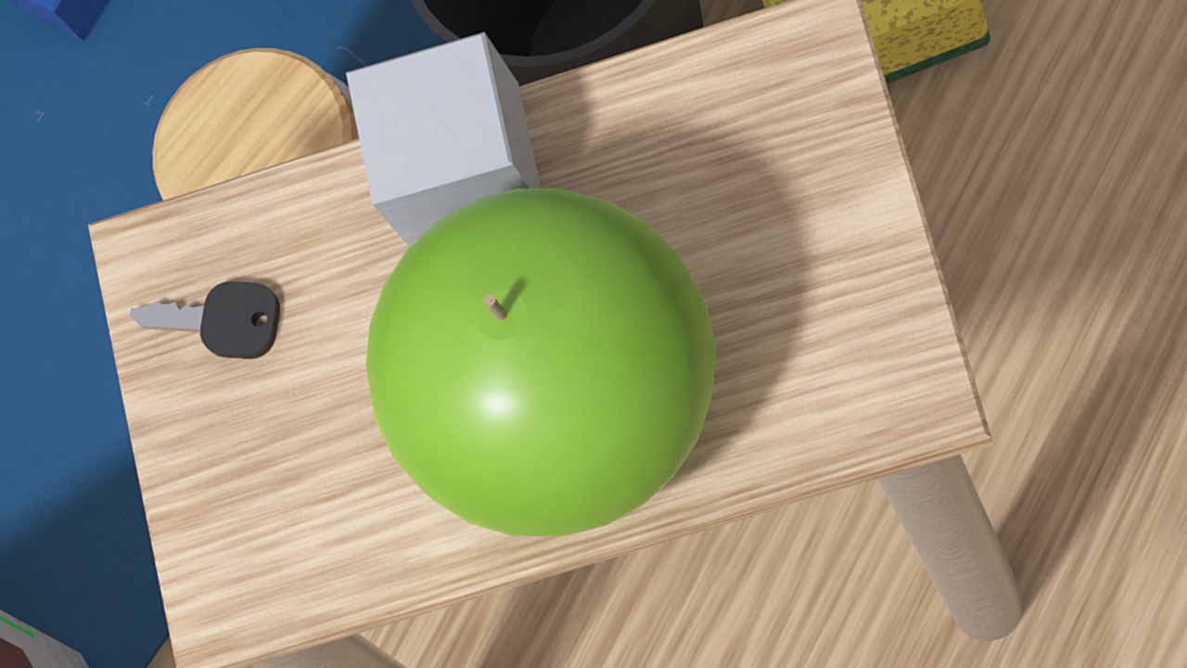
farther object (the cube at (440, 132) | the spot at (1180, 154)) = spot at (1180, 154)
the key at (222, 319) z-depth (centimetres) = 77
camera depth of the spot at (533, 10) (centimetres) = 99
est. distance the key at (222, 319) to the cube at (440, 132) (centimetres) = 8
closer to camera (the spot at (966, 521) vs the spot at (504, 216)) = spot at (504, 216)
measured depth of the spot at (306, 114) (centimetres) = 89
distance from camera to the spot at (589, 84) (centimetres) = 77
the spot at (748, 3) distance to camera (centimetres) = 99
